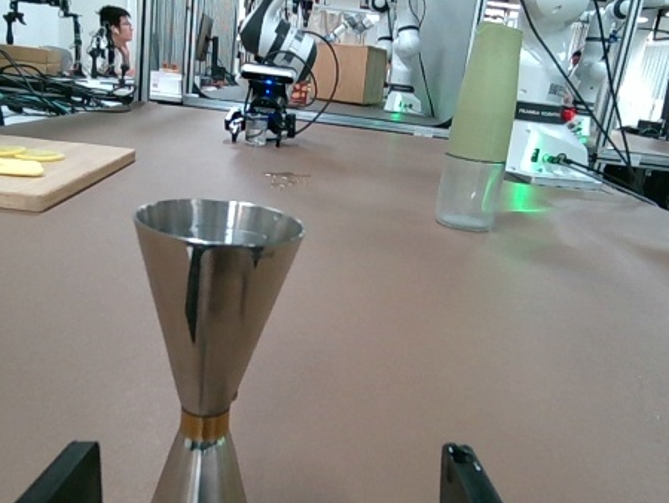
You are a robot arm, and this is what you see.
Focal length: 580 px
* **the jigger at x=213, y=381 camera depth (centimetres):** 16.3
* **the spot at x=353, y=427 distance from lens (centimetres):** 27.3
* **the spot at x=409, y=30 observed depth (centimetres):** 294.0
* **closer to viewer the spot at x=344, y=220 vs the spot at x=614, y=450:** spot at x=614, y=450
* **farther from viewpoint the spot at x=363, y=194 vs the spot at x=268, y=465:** spot at x=363, y=194
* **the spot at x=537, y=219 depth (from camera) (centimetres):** 81.1
